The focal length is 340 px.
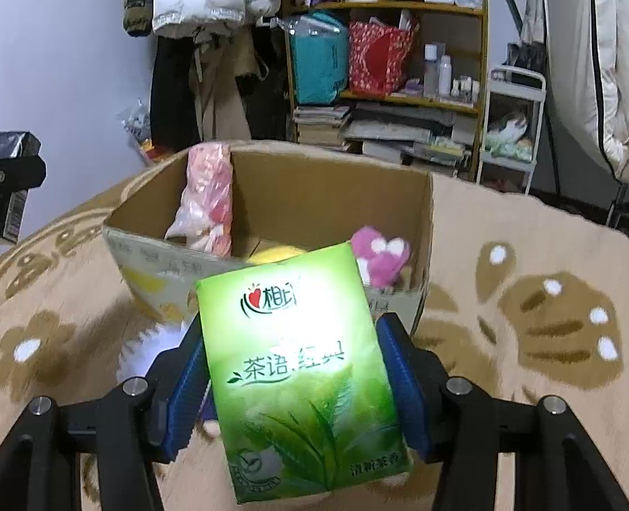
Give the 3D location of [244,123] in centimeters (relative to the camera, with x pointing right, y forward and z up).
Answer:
(-26.3, 120.7, 49.4)

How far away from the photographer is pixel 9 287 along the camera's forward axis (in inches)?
13.19

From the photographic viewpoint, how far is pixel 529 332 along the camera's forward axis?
27.5 cm

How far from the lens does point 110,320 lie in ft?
0.980

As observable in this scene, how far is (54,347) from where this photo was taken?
0.262 m

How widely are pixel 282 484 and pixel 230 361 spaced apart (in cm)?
4.0

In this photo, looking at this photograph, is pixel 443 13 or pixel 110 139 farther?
pixel 110 139

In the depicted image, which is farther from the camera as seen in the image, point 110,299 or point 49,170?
point 49,170

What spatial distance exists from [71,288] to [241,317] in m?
0.353

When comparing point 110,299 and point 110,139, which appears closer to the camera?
point 110,299

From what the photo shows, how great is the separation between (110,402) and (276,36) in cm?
141.6

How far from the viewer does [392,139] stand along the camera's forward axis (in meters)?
1.133

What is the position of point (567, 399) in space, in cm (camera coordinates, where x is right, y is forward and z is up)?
(21.4, 21.2, -12.5)

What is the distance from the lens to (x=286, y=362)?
0.093m

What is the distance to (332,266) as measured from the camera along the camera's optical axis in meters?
0.104

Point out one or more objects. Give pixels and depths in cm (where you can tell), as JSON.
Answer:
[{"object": "green tea-leaf tissue pack", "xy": [299, 369], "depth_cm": 9.2}, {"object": "cardboard box", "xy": [427, 219]}, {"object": "carpet", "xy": [549, 363], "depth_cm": 24.4}]

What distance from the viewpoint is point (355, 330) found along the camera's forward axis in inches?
3.81

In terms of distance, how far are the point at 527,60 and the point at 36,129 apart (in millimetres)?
1631
